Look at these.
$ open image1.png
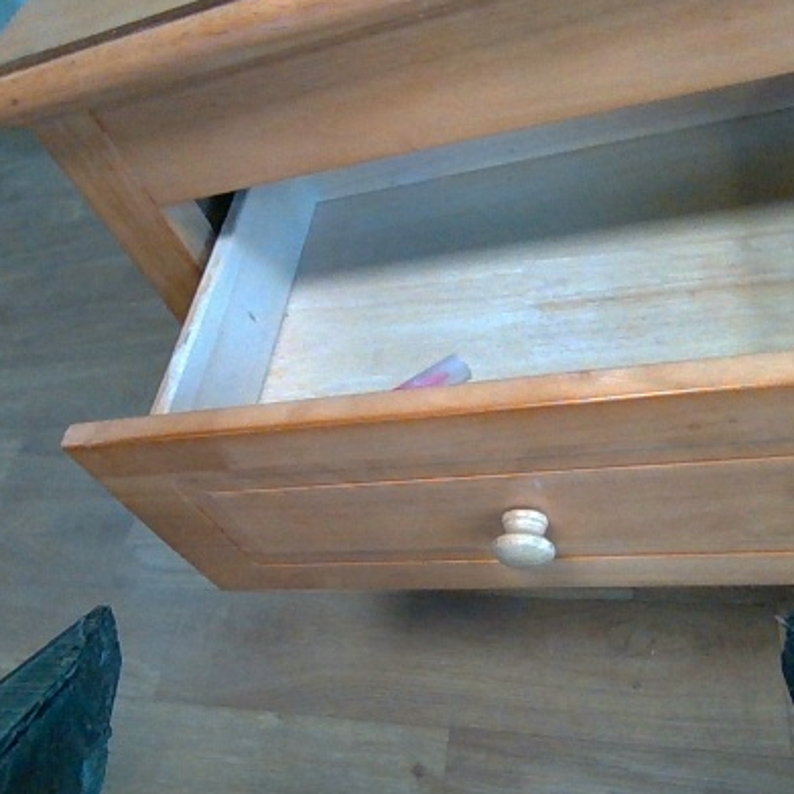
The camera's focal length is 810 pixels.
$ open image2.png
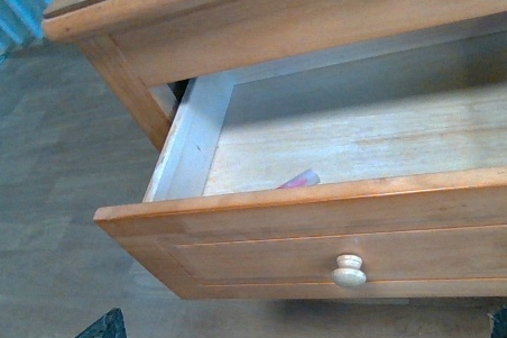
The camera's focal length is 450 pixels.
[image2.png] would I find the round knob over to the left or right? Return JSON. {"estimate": "right"}
